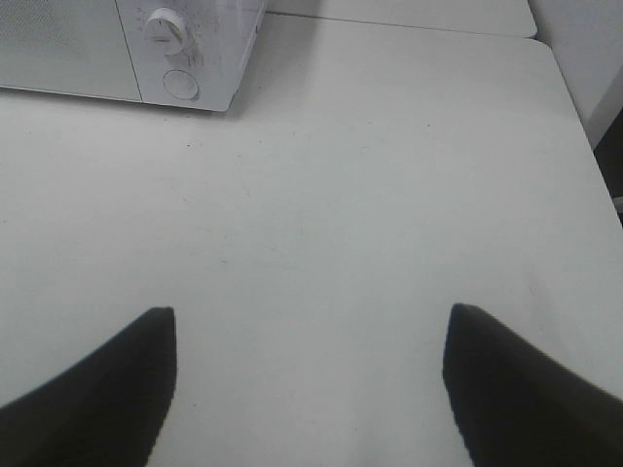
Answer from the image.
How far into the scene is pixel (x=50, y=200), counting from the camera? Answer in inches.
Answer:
Maybe 17.9 in.
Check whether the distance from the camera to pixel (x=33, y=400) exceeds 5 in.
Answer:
no
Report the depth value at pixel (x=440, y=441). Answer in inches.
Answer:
13.3 in from the camera.
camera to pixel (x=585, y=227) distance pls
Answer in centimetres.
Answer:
46.7 cm, roughly.
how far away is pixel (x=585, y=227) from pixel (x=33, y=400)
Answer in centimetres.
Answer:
Just about 49.6 cm.
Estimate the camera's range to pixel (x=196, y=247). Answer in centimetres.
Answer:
I'd estimate 42.9 cm.
